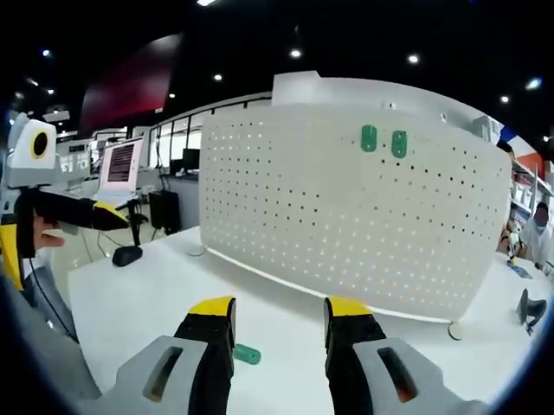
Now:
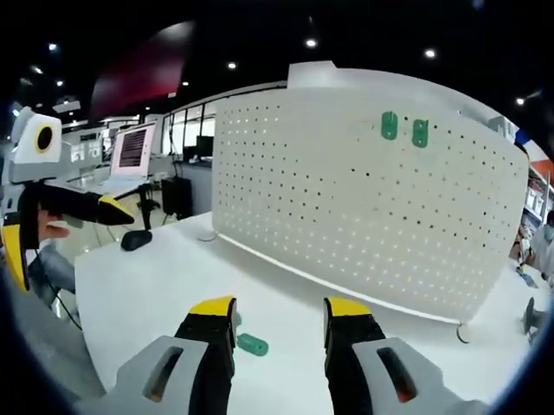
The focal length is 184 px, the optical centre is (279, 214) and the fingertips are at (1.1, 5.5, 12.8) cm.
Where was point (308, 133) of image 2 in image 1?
[291, 149]
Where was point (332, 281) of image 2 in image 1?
[319, 290]
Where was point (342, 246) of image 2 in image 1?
[326, 257]
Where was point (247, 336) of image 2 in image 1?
[240, 345]
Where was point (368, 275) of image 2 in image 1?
[353, 282]
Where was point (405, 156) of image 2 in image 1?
[385, 167]
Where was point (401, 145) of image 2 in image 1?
[380, 157]
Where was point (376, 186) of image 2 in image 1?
[357, 197]
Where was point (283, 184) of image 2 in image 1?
[268, 199]
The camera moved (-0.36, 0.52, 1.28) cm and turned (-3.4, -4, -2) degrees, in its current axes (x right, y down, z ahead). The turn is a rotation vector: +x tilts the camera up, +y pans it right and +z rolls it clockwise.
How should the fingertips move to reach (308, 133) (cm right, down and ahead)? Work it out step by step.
In image 1: (291, 149)
Lens distortion: small
Without the rotation = (291, 149) rotated by (3.4, 4, 2) degrees = (307, 137)
Parallax in y = 137 - 133 = 4 px, too small to triangulate
Estimated depth: about 29.5 cm
Right of the camera: about 5.0 cm
Down from the camera: about -14.0 cm
Offset = (right, down, depth) - fingertips = (5.0, -14.0, 29.5) - (1.1, 5.5, 12.8) = (3.9, -19.5, 16.7) cm
Between the fingers? no
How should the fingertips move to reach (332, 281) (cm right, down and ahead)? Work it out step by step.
In image 1: (319, 290)
Lens distortion: small
Without the rotation = (319, 290) rotated by (3.4, 4, 2) degrees = (329, 280)
Parallax in x = 329 - 332 = -3 px, too small to triangulate
Estimated depth: about 33.9 cm
Right of the camera: about 10.6 cm
Down from the camera: about 13.5 cm
Offset = (right, down, depth) - fingertips = (10.6, 13.5, 33.9) - (1.1, 5.5, 12.8) = (9.5, 8.0, 21.1) cm
Between the fingers? no
